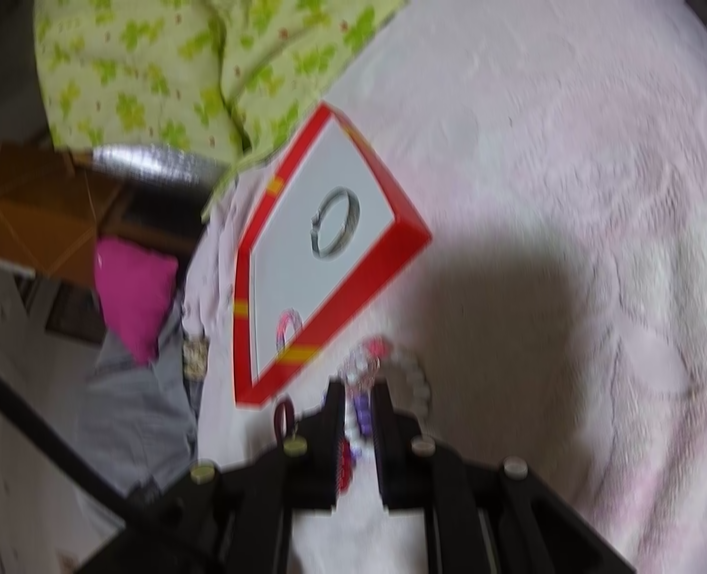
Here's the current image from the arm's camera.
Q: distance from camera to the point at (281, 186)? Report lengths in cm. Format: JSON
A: {"estimate_cm": 39.9}
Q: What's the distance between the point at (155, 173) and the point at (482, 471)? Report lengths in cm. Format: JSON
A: {"estimate_cm": 119.6}
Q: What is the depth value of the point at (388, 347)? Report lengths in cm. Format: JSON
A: {"estimate_cm": 18.0}
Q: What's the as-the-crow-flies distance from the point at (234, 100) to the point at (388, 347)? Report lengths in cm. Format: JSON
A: {"estimate_cm": 79.9}
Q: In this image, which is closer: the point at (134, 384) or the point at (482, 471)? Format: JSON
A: {"estimate": "point at (482, 471)"}
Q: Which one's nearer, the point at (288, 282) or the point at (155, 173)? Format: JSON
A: {"estimate": "point at (288, 282)"}
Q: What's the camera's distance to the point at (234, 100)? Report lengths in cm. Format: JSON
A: {"estimate_cm": 65.3}
